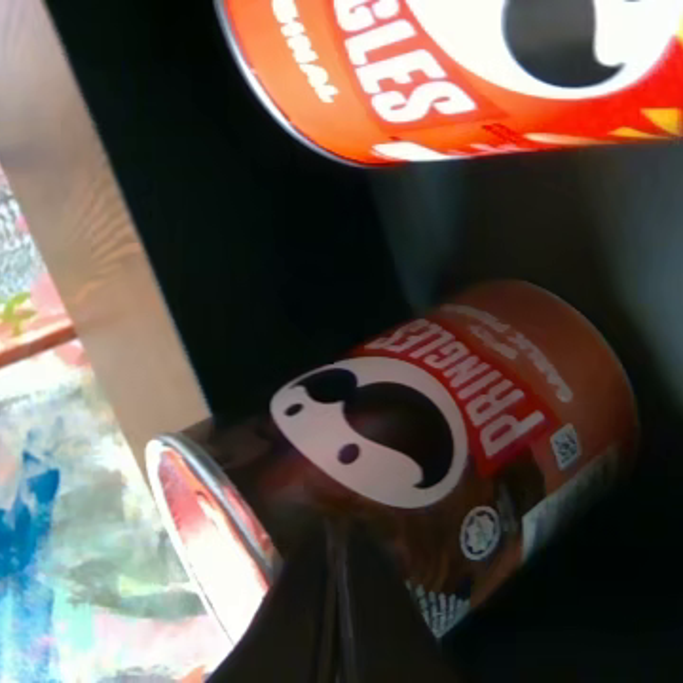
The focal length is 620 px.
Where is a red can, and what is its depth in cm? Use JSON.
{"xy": [450, 439], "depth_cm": 11.1}
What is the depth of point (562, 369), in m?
0.13
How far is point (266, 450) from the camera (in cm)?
10.5
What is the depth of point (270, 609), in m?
0.07
